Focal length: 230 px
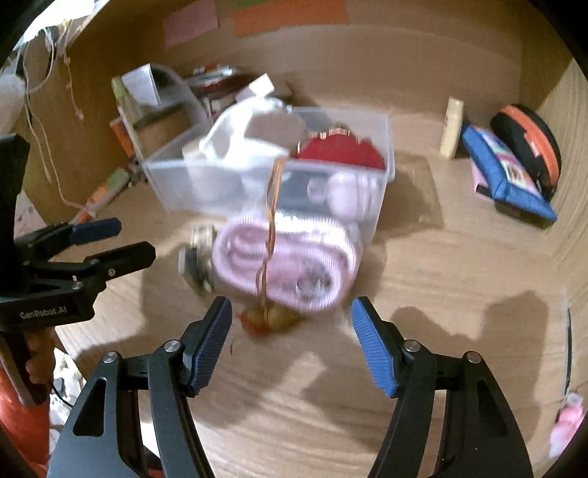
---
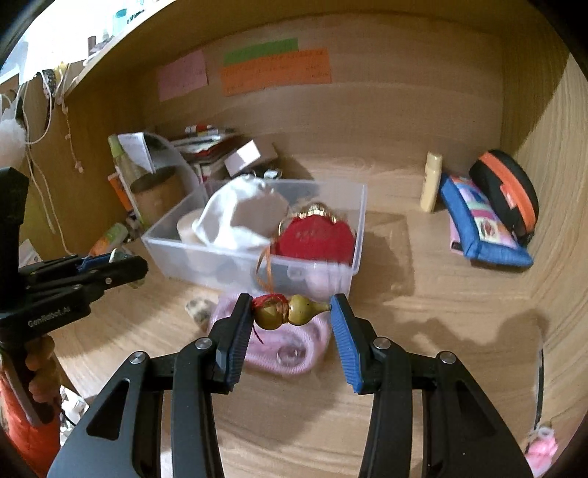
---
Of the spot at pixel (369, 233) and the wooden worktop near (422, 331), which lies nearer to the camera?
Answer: It looks like the wooden worktop near (422, 331) is nearer.
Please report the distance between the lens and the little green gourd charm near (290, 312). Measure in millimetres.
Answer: About 116 mm.
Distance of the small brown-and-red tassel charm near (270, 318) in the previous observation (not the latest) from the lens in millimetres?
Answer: About 142 mm from the camera.
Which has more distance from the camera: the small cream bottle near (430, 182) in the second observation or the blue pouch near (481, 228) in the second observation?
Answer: I'd go with the small cream bottle.
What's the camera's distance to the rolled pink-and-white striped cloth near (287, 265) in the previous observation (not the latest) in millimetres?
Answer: 162 mm, roughly.
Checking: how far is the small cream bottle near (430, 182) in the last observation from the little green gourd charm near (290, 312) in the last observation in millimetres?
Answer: They're about 319 mm apart.
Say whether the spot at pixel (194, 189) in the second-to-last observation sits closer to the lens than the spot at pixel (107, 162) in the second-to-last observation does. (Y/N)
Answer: Y
